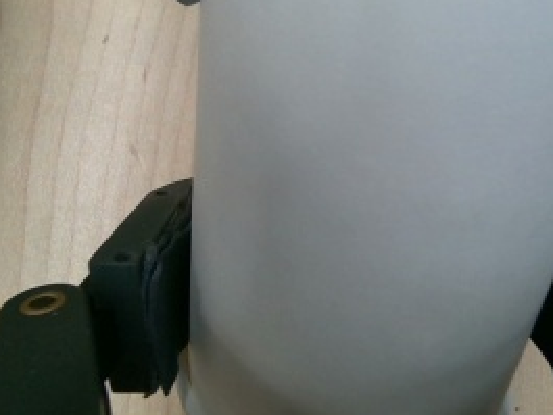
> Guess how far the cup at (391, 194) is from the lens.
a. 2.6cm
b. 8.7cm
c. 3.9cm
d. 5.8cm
c
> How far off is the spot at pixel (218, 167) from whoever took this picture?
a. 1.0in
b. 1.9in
b
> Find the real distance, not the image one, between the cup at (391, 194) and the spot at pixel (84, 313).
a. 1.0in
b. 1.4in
b
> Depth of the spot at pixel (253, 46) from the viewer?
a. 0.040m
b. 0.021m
a
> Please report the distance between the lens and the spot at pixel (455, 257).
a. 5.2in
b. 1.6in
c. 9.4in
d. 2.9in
b
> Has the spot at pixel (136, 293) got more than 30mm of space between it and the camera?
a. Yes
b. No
a
